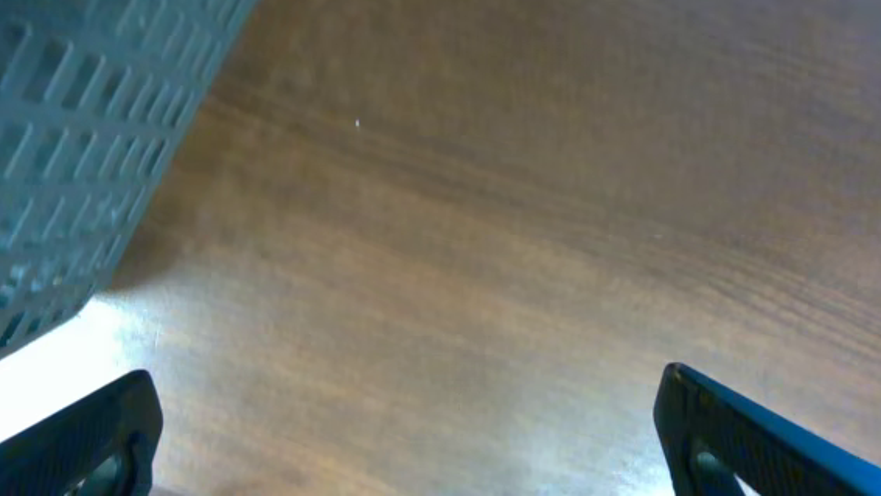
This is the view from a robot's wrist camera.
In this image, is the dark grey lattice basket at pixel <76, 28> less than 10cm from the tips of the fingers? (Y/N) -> N
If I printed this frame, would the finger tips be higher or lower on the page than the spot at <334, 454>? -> higher
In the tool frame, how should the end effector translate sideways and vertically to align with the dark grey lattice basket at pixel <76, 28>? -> 13.4cm to the left, then 5.2cm up
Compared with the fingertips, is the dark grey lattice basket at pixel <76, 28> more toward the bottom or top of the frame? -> top
